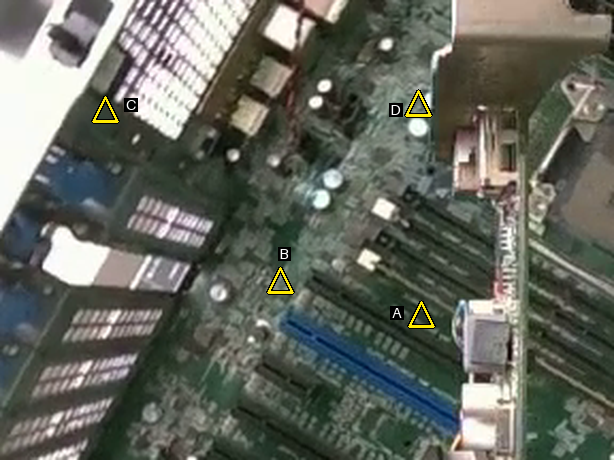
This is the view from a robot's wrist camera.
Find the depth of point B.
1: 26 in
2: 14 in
2
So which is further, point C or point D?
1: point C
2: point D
2
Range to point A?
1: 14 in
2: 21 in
1
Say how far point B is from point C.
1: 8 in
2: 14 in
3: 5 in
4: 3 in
3
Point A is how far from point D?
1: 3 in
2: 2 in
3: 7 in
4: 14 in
1
